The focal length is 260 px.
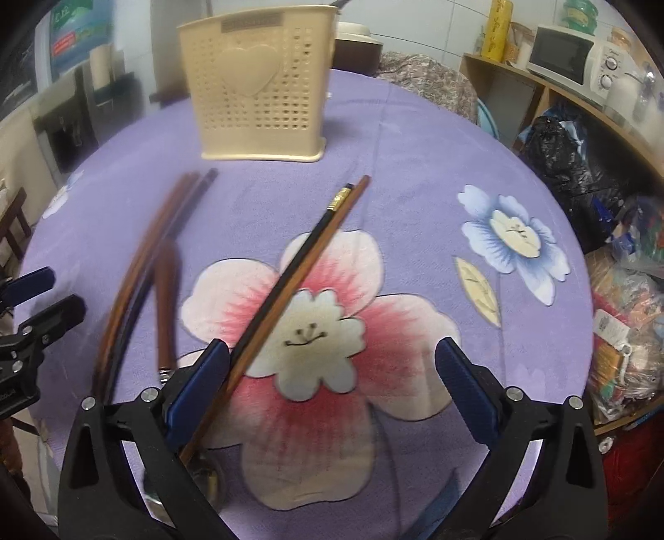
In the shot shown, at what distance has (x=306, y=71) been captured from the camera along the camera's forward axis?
6.36 inches

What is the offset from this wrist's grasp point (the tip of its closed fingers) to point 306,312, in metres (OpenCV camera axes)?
(-0.015, -0.012, 0.009)

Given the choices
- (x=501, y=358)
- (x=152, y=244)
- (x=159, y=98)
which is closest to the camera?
(x=501, y=358)

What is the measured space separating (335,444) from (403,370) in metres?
0.051

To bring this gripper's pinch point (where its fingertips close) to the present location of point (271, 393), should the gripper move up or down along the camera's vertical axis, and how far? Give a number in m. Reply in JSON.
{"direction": "down", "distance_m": 0.024}

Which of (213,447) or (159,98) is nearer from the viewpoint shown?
(213,447)

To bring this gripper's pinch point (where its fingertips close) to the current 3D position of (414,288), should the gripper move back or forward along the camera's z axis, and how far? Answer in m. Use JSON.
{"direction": "forward", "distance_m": 0.024}

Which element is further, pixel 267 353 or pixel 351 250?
pixel 351 250

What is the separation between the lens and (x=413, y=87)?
605 mm

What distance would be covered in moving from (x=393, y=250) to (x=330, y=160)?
0.125 m

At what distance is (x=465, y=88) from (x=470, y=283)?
820mm

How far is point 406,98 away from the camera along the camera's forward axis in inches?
16.76

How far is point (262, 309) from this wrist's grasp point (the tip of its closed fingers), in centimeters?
4.2

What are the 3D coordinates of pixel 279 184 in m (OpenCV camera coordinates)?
(-0.046, -0.072, 0.209)

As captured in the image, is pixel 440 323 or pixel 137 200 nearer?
pixel 440 323

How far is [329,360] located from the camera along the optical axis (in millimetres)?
123

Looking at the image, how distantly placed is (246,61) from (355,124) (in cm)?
18.7

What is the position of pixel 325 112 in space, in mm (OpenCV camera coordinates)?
(-11, -231, 331)

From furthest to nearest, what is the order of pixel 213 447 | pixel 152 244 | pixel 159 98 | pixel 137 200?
pixel 159 98
pixel 137 200
pixel 152 244
pixel 213 447

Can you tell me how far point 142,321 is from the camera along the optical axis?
12.2 centimetres

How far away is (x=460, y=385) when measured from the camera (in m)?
0.084

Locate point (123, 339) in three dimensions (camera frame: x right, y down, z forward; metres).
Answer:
(-0.128, 0.044, 0.113)

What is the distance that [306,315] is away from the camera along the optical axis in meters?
0.138

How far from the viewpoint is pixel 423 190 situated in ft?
0.727

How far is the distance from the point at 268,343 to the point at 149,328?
7.6 cm

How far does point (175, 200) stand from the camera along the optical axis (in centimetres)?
18.7

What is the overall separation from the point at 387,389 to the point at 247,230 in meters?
0.137
